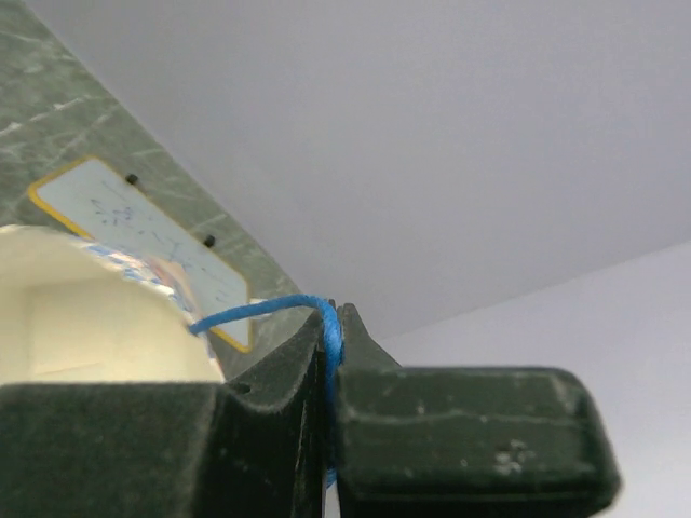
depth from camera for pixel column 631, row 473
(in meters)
0.410
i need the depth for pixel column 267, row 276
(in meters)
0.790
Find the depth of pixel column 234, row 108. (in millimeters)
644
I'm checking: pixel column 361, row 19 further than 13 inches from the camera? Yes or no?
yes
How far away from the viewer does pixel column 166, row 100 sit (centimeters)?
66.7
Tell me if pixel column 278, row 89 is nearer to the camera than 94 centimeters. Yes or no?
yes
